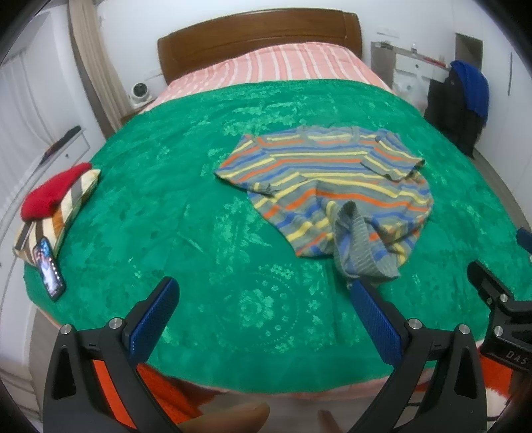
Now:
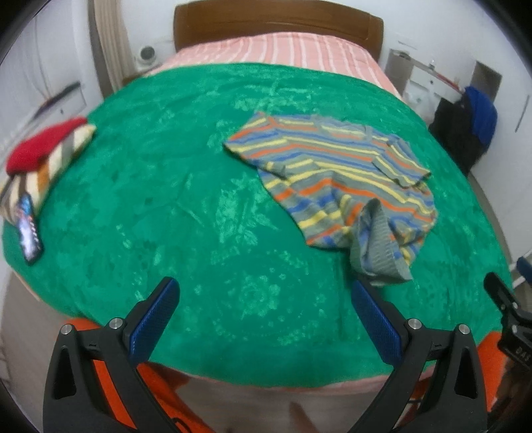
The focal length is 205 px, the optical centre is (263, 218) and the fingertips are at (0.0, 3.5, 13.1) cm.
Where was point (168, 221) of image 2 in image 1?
[171, 250]
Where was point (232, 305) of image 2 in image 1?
[231, 319]
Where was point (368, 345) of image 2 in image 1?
[368, 347]
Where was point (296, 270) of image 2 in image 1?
[287, 281]
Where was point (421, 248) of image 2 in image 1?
[417, 241]
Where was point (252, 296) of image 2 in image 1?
[248, 309]
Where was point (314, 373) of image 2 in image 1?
[315, 378]
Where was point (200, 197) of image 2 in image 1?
[198, 225]
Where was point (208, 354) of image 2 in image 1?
[215, 366]
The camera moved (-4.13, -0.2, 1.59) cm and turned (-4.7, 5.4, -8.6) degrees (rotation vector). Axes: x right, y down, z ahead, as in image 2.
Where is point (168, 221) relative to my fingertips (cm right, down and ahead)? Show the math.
Same point in image 1: (171, 250)
Lens distortion: small
With the camera's turn undone = (171, 250) rotated by (4.7, -5.4, 8.6) degrees = (145, 218)
Shift in x = 145 - 168 = -23 px
Pixels from centre = 145 - 263 = -118 px
Depth = (focal length * move right - pixels from centre * move ahead) / shift = (205 * (-4.13) - (-118) * 1.59) / (-23) = (-846.65 - (-187.62)) / (-23) = -659.03 / (-23) = 28.7 cm
Right of the camera: about -14.4 cm
Down from the camera: about 0.4 cm
From the fingertips = (right, down, depth) - fingertips = (-14.4, 0.4, 28.7) - (0.0, 3.5, 13.1) = (-14.4, -3.1, 15.6) cm
Between the fingers? no
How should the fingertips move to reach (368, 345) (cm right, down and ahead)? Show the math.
Same point in image 1: (368, 347)
Lens distortion: too large to triangulate
Depth by eye: about 17.3 cm
Right of the camera: about 11.6 cm
Down from the camera: about 14.0 cm
From the fingertips = (right, down, depth) - fingertips = (11.6, 14.0, 17.3) - (0.0, 3.5, 13.1) = (11.6, 10.5, 4.2) cm
Between the fingers? no
